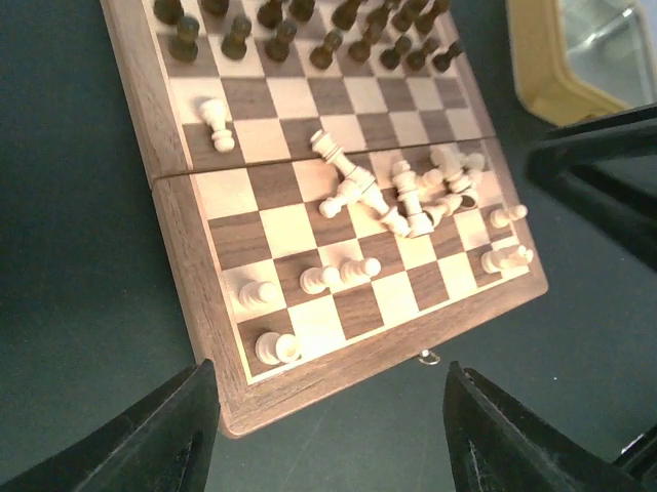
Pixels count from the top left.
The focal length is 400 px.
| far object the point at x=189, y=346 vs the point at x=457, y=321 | the point at x=457, y=321 |
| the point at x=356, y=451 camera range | 259mm |
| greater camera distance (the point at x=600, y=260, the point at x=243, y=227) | the point at x=600, y=260 |
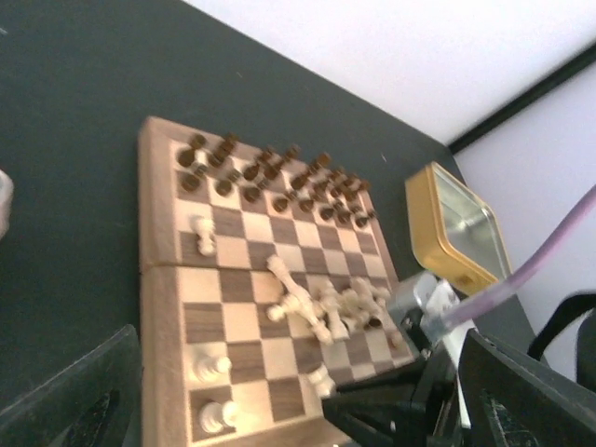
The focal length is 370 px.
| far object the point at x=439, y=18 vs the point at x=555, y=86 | the point at x=555, y=86 |
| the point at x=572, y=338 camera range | 664mm |
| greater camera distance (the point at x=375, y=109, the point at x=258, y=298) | the point at x=375, y=109 |
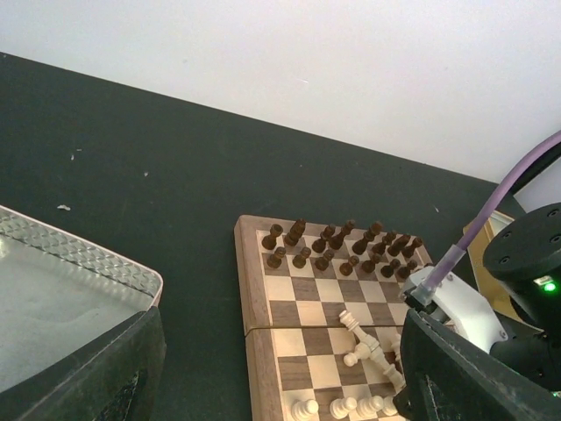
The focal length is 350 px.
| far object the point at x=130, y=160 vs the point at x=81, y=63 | the point at x=81, y=63 |
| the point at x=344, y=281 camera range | 410mm |
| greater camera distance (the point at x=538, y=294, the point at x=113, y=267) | the point at x=113, y=267 |
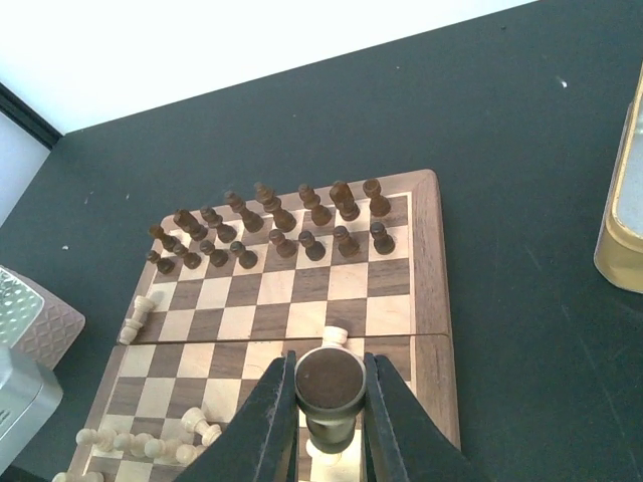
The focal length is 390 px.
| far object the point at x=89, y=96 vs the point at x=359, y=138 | the point at x=89, y=96 |
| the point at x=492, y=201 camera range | 314mm |
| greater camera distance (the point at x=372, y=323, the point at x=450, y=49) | the point at x=450, y=49 |
